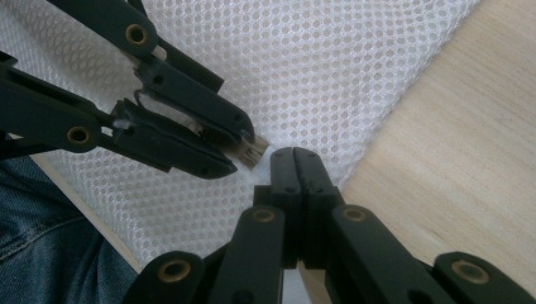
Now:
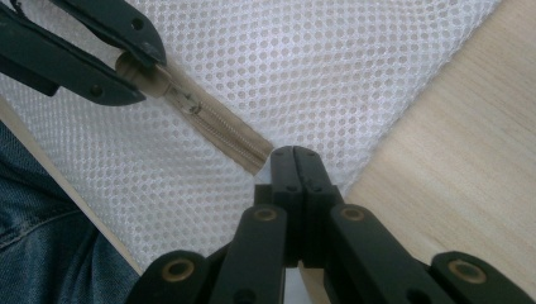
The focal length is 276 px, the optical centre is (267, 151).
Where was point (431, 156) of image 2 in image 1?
[425, 148]
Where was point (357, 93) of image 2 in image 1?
[347, 88]
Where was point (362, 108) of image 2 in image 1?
[353, 103]
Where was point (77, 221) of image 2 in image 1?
[82, 227]
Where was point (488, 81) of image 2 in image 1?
[479, 72]
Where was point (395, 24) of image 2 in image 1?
[381, 20]
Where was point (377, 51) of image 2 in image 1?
[364, 47]
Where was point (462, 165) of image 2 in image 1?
[456, 156]
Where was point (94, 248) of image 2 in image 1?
[99, 254]
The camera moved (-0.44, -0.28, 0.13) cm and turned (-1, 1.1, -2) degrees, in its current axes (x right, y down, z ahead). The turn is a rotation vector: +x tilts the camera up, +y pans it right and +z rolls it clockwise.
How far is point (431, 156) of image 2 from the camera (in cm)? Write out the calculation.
Same point in image 1: (425, 148)
Lens distortion: small
Without the rotation = (425, 148) rotated by (1, -1.1, 2) degrees = (418, 149)
Disparity in x = 418 - 431 = -13 px
Pixels from centre = 418 - 267 = 151 px
Depth = (focal length * move right - pixels from centre * move ahead) / disparity = (276 * (-0.44) - 151 * 0.13) / (-13) = (-121.44 - 19.63) / (-13) = -141.07 / (-13) = 10.9 cm
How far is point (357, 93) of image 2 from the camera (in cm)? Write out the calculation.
Same point in image 1: (347, 88)
Lens distortion: small
Without the rotation = (347, 88) rotated by (1, -1.1, 2) degrees = (344, 86)
Disparity in x = 344 - 357 = -13 px
Pixels from centre = 344 - 267 = 77 px
Depth = (focal length * move right - pixels from centre * move ahead) / disparity = (276 * (-0.44) - 77 * 0.13) / (-13) = (-121.44 - 10.01) / (-13) = -131.45 / (-13) = 10.1 cm
